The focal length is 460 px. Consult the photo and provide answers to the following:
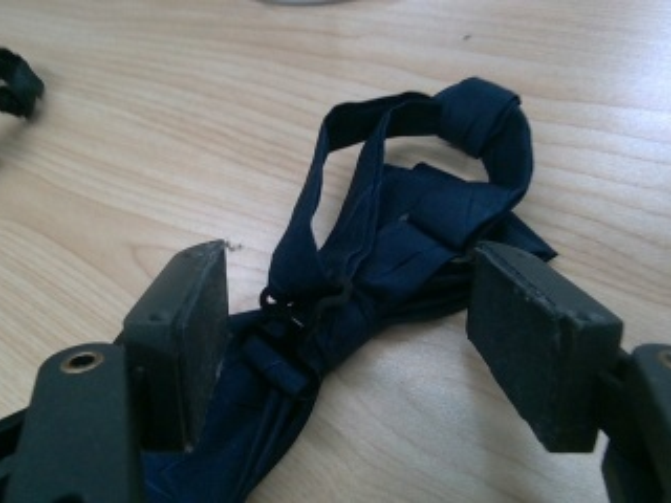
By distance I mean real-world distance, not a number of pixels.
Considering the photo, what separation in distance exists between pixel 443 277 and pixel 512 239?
2.1 cm

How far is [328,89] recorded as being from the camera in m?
0.18

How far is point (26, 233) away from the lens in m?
0.16

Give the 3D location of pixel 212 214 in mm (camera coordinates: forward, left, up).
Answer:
(151, 41, 12)

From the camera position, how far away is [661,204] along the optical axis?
12.8cm

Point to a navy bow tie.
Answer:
(416,231)

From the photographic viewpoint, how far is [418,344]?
0.12 m

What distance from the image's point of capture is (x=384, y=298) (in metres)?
0.11

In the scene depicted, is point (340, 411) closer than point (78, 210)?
Yes

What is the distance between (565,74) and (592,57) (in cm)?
1.3

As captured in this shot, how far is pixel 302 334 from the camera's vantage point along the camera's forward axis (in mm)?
95

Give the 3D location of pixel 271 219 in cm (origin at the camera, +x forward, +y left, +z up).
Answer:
(14.7, 2.1, 1.0)

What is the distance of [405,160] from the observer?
0.493ft

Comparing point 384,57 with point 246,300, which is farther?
point 384,57

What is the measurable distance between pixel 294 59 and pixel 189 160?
6.6cm

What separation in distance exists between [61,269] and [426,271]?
0.404 feet

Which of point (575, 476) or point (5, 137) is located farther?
point (5, 137)

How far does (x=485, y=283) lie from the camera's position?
3.50 inches
